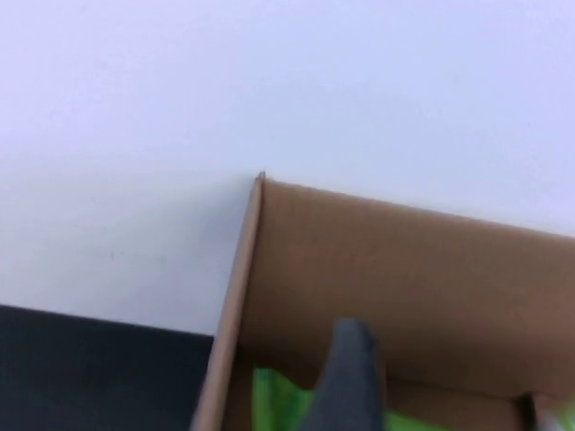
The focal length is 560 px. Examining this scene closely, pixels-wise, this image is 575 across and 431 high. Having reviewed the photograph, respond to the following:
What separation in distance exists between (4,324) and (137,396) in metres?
0.110

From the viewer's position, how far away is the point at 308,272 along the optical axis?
31.6cm

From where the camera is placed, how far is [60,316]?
395mm

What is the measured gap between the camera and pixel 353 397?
81 mm

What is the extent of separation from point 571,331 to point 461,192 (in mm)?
106

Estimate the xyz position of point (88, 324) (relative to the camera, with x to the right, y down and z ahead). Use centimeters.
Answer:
(-13.9, 7.6, 39.5)

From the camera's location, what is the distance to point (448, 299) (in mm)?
320

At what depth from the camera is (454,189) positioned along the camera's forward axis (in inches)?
12.16

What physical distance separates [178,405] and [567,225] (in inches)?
10.02

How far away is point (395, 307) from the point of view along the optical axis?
32.8 cm

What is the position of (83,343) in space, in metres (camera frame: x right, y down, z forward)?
(-0.138, 0.087, 0.383)

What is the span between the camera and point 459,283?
31.1 cm

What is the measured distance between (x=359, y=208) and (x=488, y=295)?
93 mm

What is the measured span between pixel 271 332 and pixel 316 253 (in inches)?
2.91

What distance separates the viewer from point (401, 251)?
0.988 ft

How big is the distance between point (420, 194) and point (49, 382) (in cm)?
25.2

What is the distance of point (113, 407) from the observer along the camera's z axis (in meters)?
0.347

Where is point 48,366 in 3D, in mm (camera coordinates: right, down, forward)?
(-153, 96, 361)
